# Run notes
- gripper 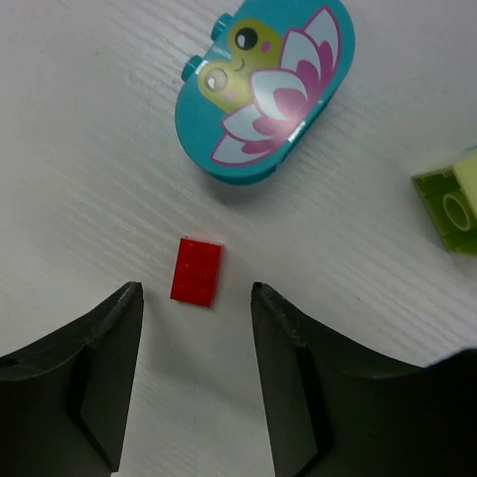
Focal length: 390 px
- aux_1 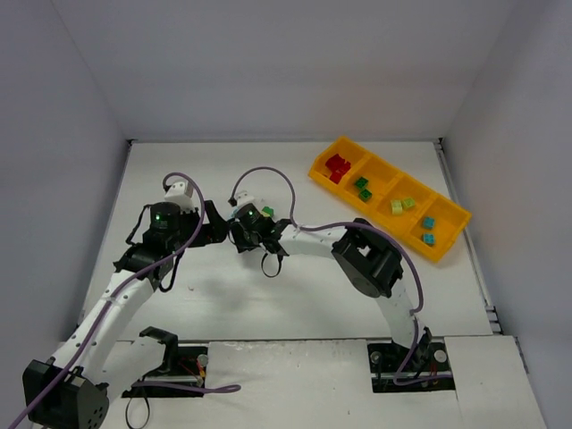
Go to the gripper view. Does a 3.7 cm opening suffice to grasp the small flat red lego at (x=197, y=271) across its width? yes
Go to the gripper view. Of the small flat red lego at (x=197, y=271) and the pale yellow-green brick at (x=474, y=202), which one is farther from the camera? the small flat red lego
